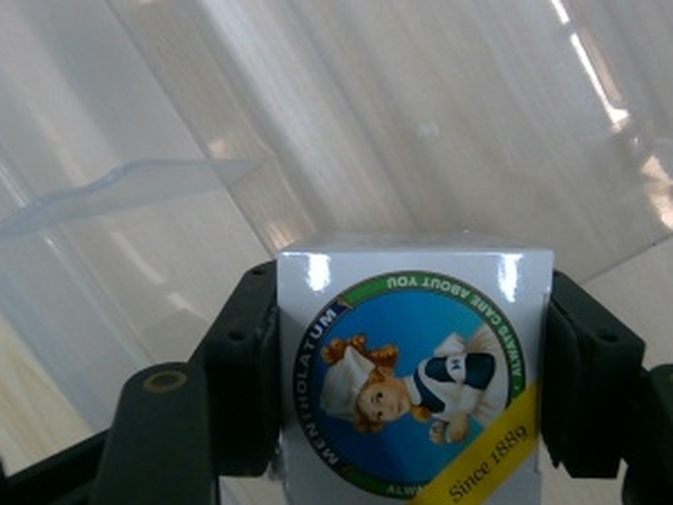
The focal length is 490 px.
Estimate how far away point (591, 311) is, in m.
0.08
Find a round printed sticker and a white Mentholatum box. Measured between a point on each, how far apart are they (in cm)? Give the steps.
Round printed sticker: pixel (410, 360), depth ≈ 8.2 cm
White Mentholatum box: pixel (414, 309), depth ≈ 8.1 cm
Gap across the image ≈ 0.9 cm
Depth gap = 8.2 - 8.1 = 0.1 cm
Straight-line distance = √(gap across the image² + depth gap²) = √(0.9² + 0.1²) = 0.9 cm
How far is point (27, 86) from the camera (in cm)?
16.0
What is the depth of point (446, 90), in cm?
15.6
